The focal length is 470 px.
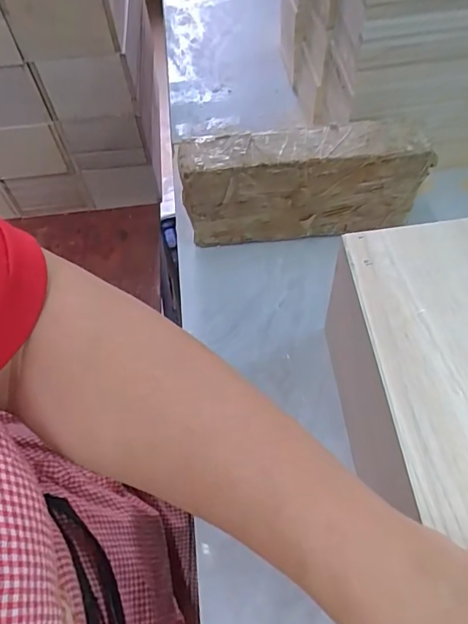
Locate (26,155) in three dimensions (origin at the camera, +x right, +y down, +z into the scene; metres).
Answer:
(-0.320, -0.241, 0.722)

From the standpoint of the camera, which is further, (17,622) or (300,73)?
(300,73)

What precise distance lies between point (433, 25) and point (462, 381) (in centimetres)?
28.3

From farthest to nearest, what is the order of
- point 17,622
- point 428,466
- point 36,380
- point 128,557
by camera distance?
point 128,557 → point 428,466 → point 36,380 → point 17,622

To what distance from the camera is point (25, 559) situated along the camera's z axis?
0.167 m

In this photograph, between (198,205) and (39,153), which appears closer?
(198,205)

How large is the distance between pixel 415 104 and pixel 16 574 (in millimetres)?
445

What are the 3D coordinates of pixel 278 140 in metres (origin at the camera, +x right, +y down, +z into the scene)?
(0.037, -0.143, 0.390)

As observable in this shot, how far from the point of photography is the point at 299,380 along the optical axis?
1.303ft

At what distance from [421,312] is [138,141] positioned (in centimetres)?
57.8

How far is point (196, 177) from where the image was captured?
0.388 meters

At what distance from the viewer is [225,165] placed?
38.4cm

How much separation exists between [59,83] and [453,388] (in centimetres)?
61.7

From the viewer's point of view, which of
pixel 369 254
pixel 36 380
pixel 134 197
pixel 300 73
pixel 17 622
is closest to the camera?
pixel 17 622

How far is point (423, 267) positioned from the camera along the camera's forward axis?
29.3 cm

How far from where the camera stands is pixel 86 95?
0.644 metres

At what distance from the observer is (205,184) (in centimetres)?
39.5

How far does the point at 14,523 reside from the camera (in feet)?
0.553

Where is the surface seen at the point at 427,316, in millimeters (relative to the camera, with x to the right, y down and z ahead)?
(112, 2, 272)

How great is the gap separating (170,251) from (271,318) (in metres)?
0.766

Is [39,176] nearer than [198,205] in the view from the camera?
No

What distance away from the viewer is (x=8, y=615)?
6.03 inches

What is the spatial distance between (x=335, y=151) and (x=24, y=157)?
1.792ft
